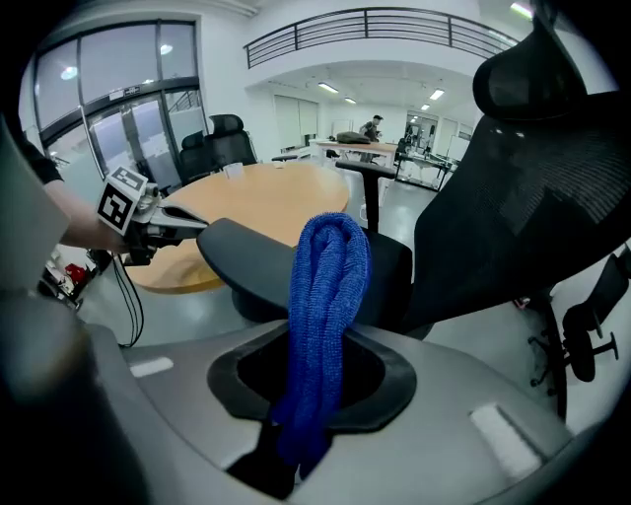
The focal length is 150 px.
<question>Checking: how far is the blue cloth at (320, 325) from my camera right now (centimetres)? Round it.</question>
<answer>roughly 8 centimetres</answer>
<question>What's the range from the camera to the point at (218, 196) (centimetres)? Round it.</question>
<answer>roughly 54 centimetres</answer>
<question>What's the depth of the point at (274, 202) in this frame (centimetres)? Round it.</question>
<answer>roughly 46 centimetres</answer>
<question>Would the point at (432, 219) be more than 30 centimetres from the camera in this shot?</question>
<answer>yes</answer>
